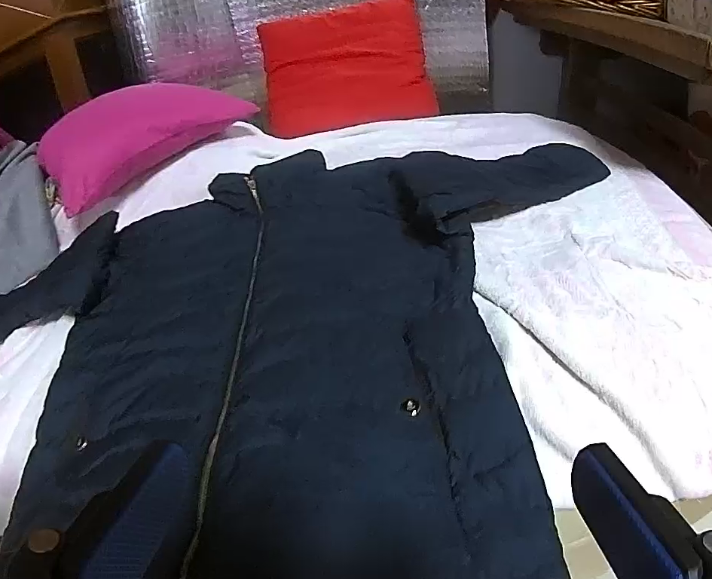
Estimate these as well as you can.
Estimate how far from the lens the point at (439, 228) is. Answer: 480 mm
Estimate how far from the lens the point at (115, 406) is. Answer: 382 mm
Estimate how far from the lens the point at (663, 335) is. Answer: 378 mm
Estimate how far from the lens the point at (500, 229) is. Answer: 546 mm
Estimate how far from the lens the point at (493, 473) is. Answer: 296 mm
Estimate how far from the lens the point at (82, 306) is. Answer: 498 mm
